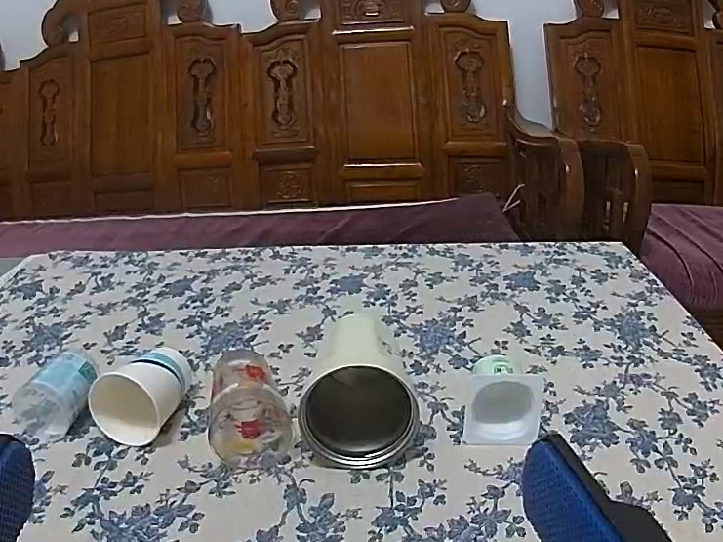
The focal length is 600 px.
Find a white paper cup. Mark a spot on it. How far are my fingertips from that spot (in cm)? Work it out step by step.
Where the fingertips would meet: pixel (282, 440), depth ~ 12.9 cm
White paper cup: pixel (137, 394), depth ~ 48.7 cm
Ahead = object depth - fingertip depth = 48.7 - 12.9 = 35.8 cm
Right of the fingertips ~ -11.8 cm
Down from the fingertips ~ 6.3 cm
Straight-line distance = sqrt(ahead**2 + right**2 + down**2) = sqrt(35.8**2 + (-11.8)**2 + 6.3**2) = 38.2 cm
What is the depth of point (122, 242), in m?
1.384
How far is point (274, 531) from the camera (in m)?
0.395
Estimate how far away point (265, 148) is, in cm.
154.8
